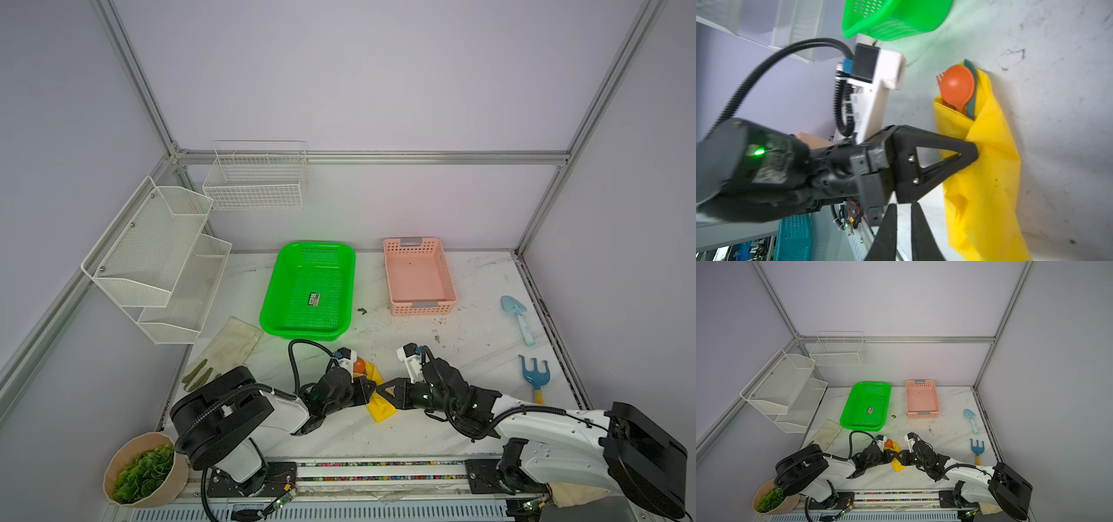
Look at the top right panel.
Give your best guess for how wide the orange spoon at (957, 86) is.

~4.0 cm

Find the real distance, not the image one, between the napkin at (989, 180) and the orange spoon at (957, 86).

~9.5 cm

